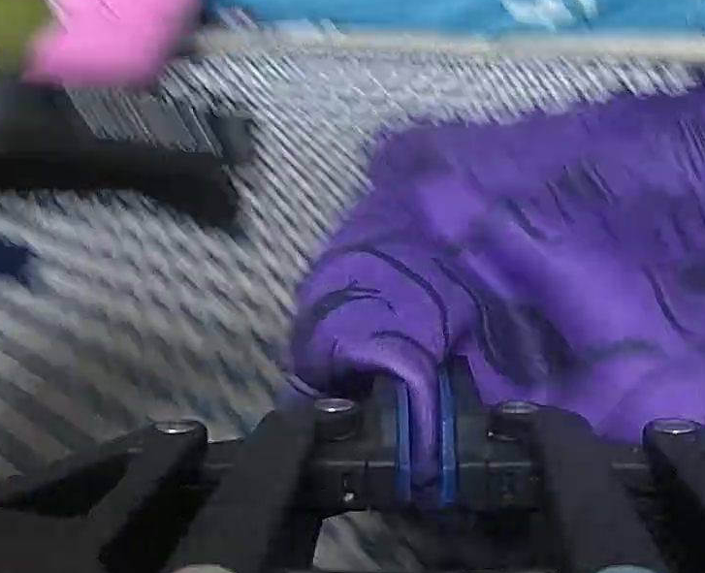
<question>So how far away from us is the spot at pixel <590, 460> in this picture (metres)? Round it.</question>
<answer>0.08 metres</answer>
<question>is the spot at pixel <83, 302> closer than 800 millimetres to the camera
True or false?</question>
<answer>true</answer>
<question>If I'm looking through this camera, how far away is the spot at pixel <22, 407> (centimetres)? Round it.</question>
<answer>32 centimetres</answer>
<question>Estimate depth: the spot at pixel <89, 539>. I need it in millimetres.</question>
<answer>66 millimetres</answer>
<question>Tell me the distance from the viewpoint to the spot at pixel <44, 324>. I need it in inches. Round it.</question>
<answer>15 inches</answer>
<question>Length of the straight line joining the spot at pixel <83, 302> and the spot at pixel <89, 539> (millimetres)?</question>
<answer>345 millimetres</answer>
